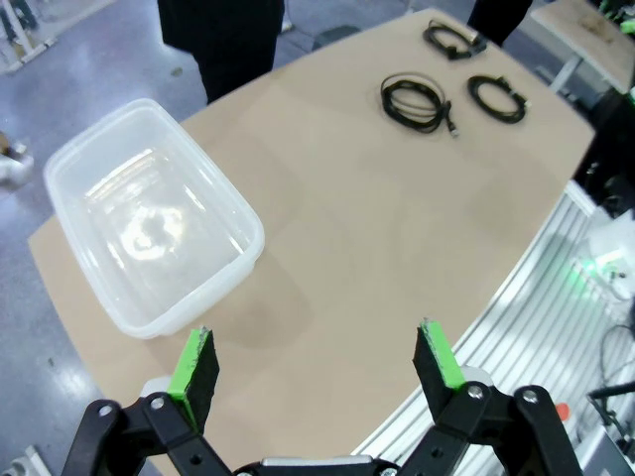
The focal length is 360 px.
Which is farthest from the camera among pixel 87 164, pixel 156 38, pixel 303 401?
pixel 156 38

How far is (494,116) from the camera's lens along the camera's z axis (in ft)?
2.24

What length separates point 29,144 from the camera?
1.63 meters

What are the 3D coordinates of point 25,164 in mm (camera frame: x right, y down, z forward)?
(-1702, -467, 1574)

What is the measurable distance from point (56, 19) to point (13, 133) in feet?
4.90

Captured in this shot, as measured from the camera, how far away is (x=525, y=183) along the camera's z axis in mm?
628

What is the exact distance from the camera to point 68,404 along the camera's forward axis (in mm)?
1135

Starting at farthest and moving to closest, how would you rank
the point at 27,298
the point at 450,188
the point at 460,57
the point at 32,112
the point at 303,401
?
the point at 32,112, the point at 27,298, the point at 460,57, the point at 450,188, the point at 303,401

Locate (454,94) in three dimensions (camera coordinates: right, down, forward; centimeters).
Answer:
(30.6, -33.0, 71.1)

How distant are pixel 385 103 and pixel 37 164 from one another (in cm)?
197.2

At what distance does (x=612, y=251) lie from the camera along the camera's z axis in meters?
0.67

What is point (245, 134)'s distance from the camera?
610mm

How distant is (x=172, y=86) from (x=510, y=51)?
8.291 feet

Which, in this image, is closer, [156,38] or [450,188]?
[450,188]

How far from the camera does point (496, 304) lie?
2.217 ft

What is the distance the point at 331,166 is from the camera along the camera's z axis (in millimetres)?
597

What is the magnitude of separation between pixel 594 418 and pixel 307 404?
0.69 metres

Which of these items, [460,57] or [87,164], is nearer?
[87,164]

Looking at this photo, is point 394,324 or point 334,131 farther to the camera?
point 334,131

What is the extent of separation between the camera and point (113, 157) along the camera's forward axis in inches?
20.35

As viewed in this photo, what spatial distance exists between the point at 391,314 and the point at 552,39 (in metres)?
3.38

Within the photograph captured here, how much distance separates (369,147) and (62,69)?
254.5cm

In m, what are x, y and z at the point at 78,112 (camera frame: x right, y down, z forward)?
(-1.440, -0.797, 1.747)
